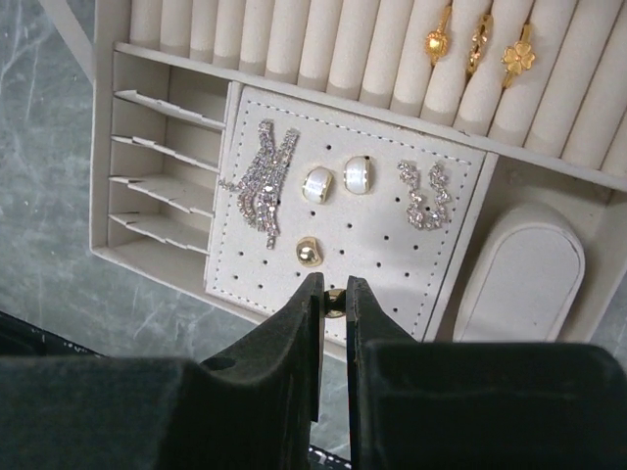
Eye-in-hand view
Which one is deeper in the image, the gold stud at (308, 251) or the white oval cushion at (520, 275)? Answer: That's the gold stud.
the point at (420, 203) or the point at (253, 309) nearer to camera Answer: The point at (420, 203) is nearer the lens.
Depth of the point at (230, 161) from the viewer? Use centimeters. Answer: Close to 18.7 cm.
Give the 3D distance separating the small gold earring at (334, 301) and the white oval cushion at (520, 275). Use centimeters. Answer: 6.6 cm or so.
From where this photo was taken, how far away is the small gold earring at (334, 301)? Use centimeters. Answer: That's 14.4 cm.
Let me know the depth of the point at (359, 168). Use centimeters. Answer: It's 16.5 cm away.
